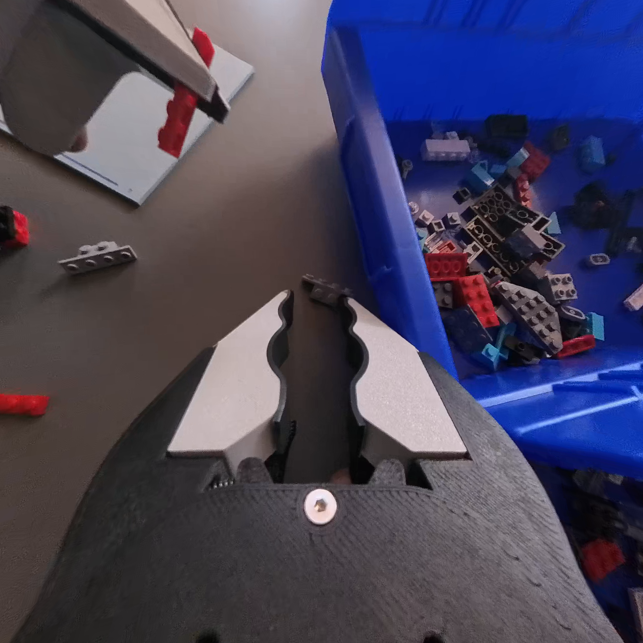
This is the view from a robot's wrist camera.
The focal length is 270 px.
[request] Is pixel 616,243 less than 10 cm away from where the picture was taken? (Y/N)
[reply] N
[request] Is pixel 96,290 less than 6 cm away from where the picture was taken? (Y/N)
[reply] N
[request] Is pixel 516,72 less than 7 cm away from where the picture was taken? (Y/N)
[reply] N
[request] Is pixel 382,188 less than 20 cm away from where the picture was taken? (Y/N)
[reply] Y
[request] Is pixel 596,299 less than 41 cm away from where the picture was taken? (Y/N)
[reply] Y
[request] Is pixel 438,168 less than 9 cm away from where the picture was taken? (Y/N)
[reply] N
